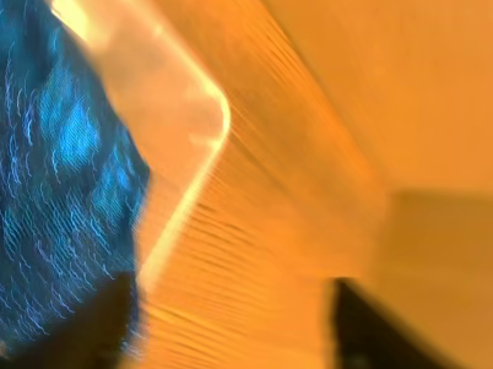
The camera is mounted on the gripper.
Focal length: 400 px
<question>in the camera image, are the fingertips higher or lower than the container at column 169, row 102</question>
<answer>lower</answer>
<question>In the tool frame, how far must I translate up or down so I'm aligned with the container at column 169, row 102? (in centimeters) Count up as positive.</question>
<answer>-6.5</answer>
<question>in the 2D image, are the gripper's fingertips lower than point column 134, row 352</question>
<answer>no</answer>
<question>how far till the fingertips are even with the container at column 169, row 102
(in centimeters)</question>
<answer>32.5</answer>
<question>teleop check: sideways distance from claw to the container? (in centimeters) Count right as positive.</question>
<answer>-6.3</answer>
